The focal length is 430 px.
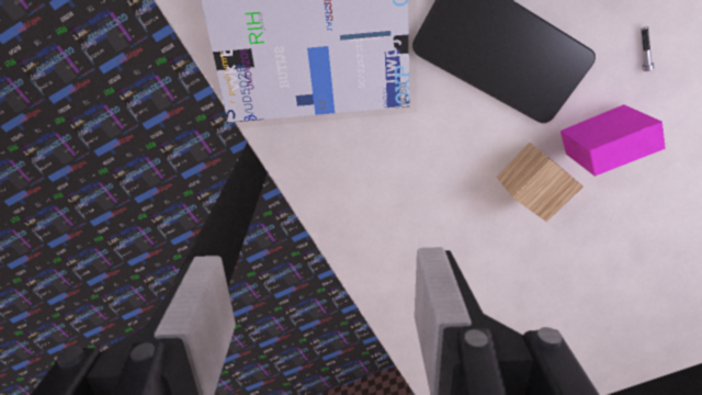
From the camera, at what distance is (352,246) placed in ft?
1.604

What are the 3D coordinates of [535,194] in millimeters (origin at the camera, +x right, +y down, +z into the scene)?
(177, -3, 411)

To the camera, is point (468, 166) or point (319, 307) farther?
point (319, 307)

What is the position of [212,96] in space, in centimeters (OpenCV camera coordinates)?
(-41.2, -30.1, 127.3)

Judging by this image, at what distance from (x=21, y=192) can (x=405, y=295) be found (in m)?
1.441

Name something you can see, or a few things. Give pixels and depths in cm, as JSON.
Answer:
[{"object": "phone", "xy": [505, 53], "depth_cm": 38.9}, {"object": "bolt", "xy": [646, 49], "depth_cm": 39.3}, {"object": "cube", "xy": [539, 182], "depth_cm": 40.5}, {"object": "box", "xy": [613, 139], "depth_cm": 38.0}, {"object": "book", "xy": [308, 56], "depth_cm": 37.7}]

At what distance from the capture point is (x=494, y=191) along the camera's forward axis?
462mm

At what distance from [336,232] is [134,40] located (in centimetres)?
104.2

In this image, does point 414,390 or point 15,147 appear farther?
point 15,147

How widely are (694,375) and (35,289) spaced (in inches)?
86.22

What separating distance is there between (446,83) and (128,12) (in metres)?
1.098

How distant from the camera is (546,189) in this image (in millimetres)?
409

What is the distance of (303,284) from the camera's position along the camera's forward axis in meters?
1.606

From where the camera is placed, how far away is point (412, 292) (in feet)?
1.714

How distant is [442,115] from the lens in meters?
0.422

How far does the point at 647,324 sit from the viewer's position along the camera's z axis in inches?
22.04

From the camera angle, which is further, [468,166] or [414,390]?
[414,390]

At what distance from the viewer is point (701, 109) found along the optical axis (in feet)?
1.403
